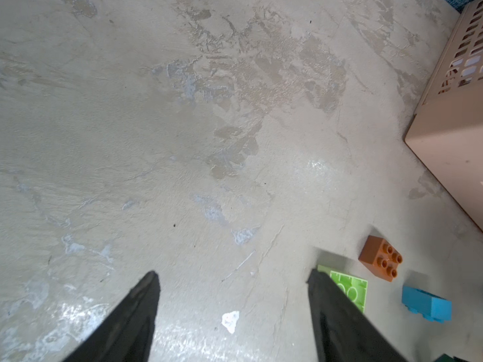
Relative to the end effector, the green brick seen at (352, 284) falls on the right.
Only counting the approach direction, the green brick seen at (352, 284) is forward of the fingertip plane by 3 inches.
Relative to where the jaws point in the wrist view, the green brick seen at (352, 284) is 5 inches down.
